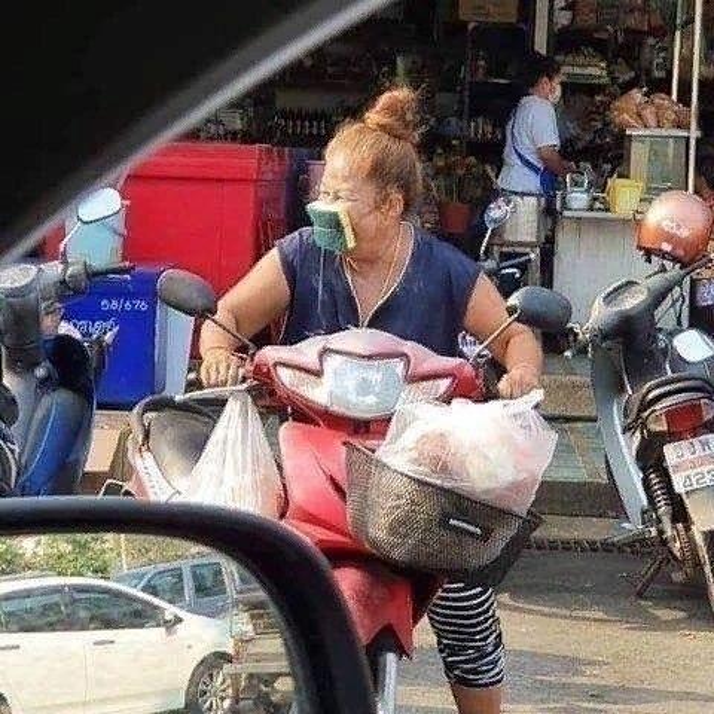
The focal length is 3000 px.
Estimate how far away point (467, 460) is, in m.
6.145
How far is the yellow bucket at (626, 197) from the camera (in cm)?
1804.6
